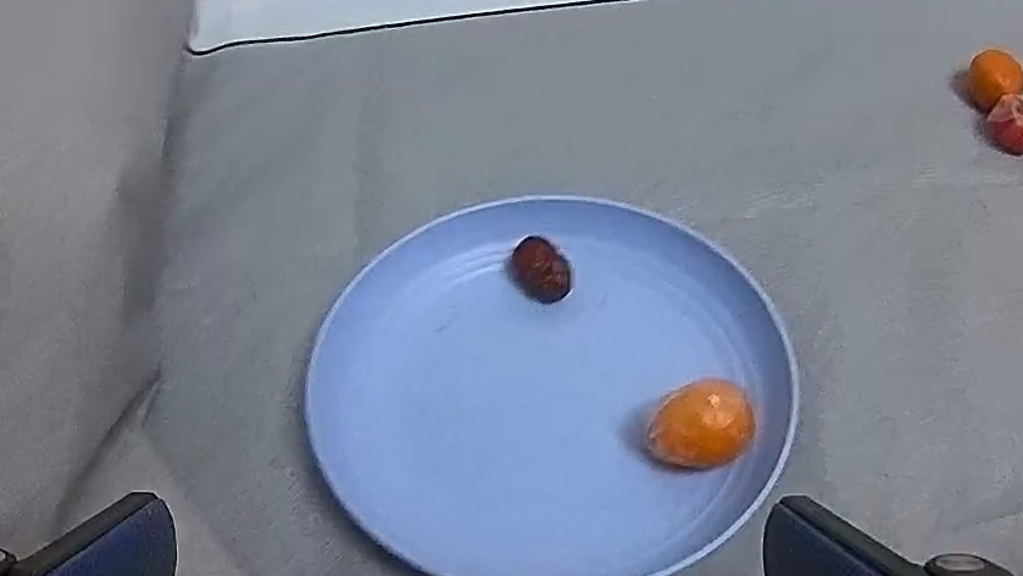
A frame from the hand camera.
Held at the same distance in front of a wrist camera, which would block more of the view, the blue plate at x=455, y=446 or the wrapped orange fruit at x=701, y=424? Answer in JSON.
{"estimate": "the blue plate"}
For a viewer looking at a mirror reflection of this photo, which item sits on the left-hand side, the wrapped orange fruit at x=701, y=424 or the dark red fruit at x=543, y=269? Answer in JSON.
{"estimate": "the wrapped orange fruit"}
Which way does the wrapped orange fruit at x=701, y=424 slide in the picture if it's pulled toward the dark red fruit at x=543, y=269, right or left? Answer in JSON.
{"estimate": "left"}
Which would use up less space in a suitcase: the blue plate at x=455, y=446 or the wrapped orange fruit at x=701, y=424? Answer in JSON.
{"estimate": "the wrapped orange fruit"}
